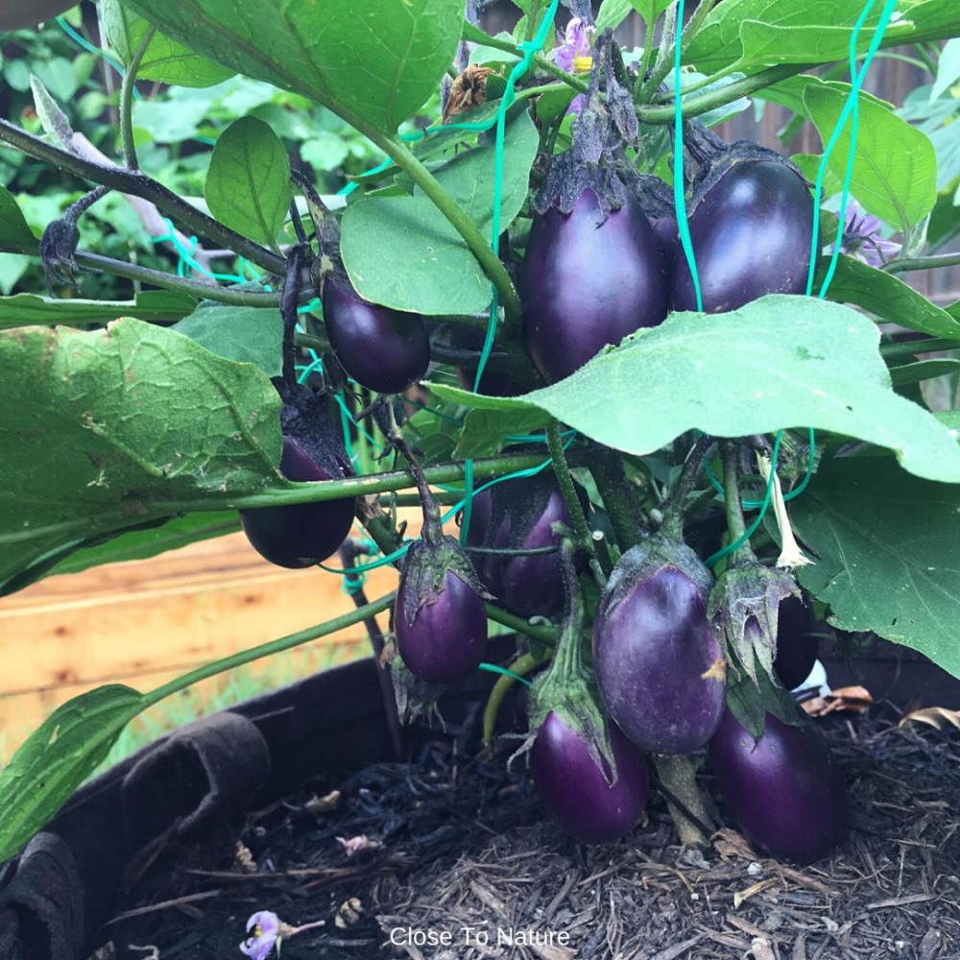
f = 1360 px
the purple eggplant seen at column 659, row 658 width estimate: 2.0 inches
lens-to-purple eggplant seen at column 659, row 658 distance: 21.7 inches
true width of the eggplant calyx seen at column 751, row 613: 1.5 inches
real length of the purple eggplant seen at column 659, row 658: 3.4 inches
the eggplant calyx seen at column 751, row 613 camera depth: 21.5 inches
